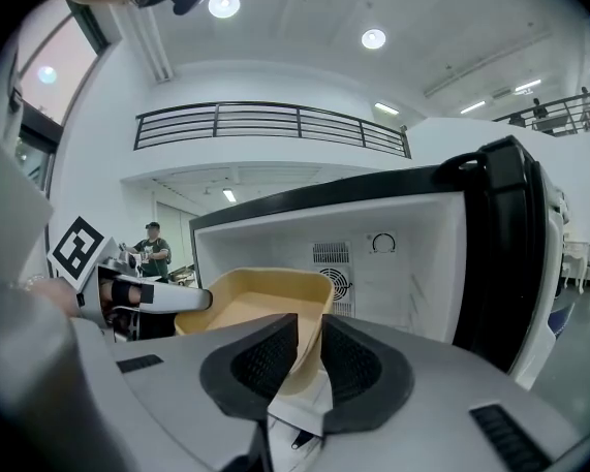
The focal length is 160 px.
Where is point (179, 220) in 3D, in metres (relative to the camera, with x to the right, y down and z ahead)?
(-3.564, -0.479, 4.259)

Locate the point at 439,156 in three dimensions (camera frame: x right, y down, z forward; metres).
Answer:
(3.133, -1.789, 2.380)

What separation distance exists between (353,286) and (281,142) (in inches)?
111.35

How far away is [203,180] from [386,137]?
4.690 meters

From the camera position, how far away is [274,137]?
247.1 centimetres

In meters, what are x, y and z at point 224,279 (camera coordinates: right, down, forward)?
(-0.090, 0.055, 0.189)

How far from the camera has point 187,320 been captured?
0.477 ft

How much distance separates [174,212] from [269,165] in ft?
11.122

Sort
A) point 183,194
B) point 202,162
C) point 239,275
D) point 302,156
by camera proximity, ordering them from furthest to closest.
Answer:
1. point 183,194
2. point 302,156
3. point 202,162
4. point 239,275

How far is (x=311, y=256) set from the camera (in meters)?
0.382

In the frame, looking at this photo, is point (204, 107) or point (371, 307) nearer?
point (371, 307)

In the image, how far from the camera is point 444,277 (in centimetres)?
9.5

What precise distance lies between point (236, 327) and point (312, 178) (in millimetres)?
4037

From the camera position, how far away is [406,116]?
343.7cm

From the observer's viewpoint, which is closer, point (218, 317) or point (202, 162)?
point (218, 317)

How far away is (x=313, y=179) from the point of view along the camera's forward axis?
12.686ft

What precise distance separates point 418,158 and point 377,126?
4.398 feet

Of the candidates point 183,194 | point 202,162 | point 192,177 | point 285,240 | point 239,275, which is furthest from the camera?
point 183,194

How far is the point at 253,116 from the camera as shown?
8.247 feet

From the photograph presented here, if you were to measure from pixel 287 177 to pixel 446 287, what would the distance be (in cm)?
388.6

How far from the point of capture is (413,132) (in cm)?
292.0

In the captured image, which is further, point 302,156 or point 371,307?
point 302,156

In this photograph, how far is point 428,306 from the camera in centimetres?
13.2
